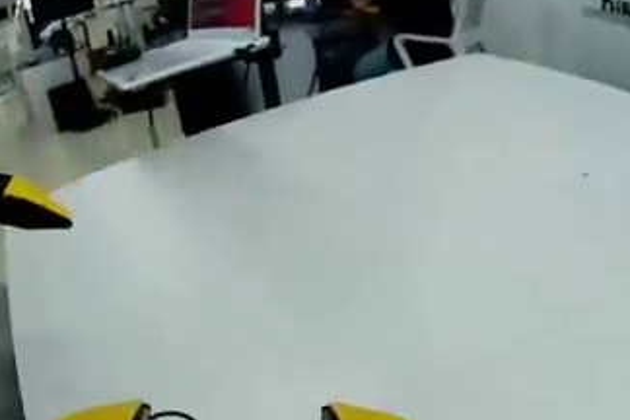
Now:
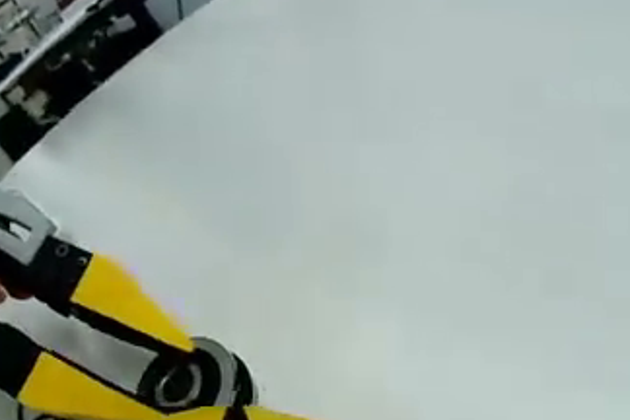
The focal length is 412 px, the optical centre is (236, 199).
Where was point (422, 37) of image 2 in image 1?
[539, 235]
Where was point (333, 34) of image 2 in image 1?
[467, 195]
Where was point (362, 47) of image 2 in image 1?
[492, 223]
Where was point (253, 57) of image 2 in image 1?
[393, 184]
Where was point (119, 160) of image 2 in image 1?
[253, 230]
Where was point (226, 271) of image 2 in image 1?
[373, 387]
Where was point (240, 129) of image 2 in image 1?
[385, 258]
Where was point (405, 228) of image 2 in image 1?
[508, 396]
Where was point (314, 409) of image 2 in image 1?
out of view
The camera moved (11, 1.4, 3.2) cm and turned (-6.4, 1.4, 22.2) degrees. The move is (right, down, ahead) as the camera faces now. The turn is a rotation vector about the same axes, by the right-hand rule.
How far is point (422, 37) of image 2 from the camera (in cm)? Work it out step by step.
In image 1: (539, 235)
Lens distortion: too large to triangulate
Estimated depth ≈ 25.5 cm
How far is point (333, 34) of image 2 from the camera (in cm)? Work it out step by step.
In image 1: (467, 195)
Lens distortion: too large to triangulate
Estimated depth ≈ 32.5 cm
